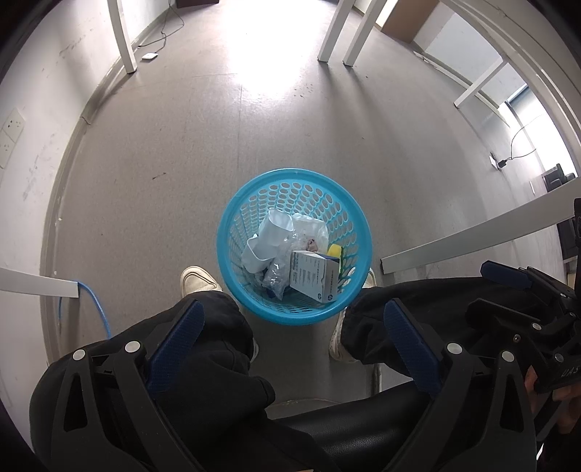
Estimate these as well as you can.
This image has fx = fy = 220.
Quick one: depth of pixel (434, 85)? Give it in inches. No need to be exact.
The distance from the camera to pixel (434, 85) is 46 in.
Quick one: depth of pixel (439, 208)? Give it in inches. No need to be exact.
The distance from the camera to pixel (439, 208) is 31 in.
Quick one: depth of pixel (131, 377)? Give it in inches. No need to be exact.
The distance from the camera to pixel (131, 377) is 2 in.
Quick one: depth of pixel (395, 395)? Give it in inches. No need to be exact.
The distance from the camera to pixel (395, 395) is 8 in.
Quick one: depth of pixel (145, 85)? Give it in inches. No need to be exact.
The distance from the camera to pixel (145, 85) is 26 in.
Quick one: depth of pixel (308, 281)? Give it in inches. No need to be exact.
The distance from the camera to pixel (308, 281) is 15 in.
